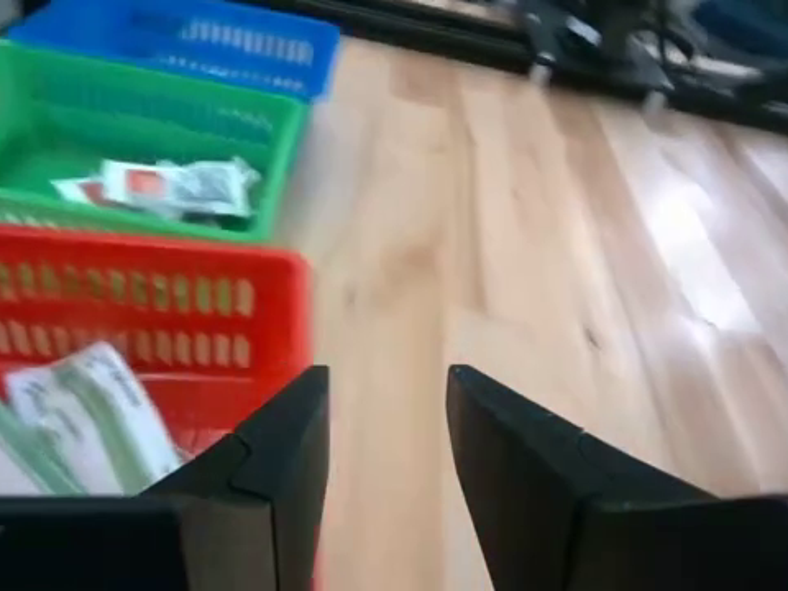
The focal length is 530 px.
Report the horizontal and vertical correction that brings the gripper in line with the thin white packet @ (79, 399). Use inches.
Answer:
Adjust 3.7 inches to the left and 1.2 inches down.
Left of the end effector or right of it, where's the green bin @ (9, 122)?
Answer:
Left, judging by the image.
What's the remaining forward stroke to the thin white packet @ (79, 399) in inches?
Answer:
Roughly 1.9 inches ahead of the tips.
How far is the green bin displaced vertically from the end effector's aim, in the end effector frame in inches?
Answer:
Moving 1.9 inches up aligns it.
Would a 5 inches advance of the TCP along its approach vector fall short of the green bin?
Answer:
yep
